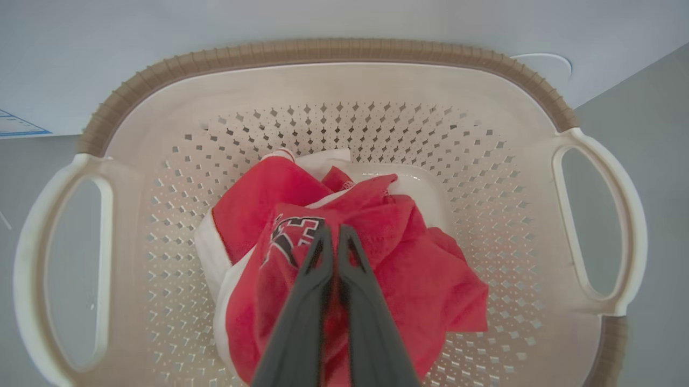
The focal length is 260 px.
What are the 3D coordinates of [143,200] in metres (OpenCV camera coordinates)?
(-0.116, -0.003, 0.147)

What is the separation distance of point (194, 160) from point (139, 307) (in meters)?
0.095

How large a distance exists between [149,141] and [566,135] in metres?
0.258

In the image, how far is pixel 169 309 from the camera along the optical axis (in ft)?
0.511

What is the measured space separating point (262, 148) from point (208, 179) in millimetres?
50

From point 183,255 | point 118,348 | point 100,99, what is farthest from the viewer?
point 100,99

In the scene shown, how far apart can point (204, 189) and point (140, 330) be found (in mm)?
98

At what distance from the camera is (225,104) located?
17.2 cm

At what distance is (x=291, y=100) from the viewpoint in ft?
0.626

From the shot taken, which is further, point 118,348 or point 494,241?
point 494,241

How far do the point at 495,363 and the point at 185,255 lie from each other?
0.234 m

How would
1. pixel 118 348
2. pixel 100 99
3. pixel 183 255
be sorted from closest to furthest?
pixel 118 348 < pixel 183 255 < pixel 100 99

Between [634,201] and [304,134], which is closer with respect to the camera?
[634,201]

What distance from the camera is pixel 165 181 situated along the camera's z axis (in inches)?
6.31

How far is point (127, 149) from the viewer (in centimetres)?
13.3

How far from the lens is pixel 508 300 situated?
8.01 inches

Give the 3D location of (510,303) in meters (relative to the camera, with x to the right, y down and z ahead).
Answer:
(0.129, 0.076, 0.202)

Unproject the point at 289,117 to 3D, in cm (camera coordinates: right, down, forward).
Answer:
(-4.4, -7.0, 20.5)

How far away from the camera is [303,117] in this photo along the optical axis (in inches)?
8.21

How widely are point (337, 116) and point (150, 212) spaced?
146mm

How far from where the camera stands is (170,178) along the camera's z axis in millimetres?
164

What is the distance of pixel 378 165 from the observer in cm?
27.3
